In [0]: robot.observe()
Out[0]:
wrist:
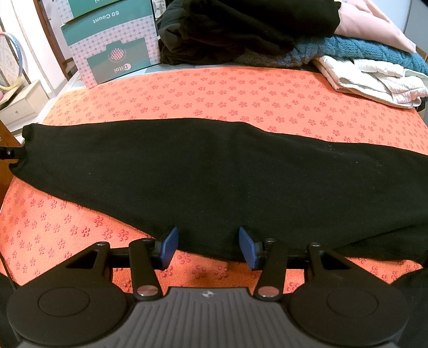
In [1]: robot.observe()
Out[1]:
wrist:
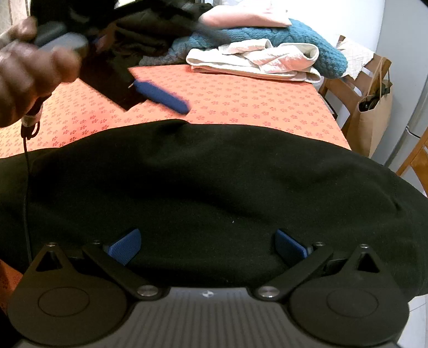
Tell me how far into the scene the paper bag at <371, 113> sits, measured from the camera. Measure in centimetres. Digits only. 55.7
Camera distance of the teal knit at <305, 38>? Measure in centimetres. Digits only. 33.8
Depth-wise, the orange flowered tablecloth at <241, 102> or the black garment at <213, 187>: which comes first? black garment
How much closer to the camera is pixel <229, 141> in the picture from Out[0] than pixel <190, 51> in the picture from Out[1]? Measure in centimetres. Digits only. 19.1
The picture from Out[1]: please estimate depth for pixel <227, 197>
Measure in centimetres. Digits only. 13.4
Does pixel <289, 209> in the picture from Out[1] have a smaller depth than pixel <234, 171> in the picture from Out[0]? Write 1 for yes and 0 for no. 1
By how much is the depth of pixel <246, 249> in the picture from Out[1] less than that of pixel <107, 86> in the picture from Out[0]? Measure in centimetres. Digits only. 19.7
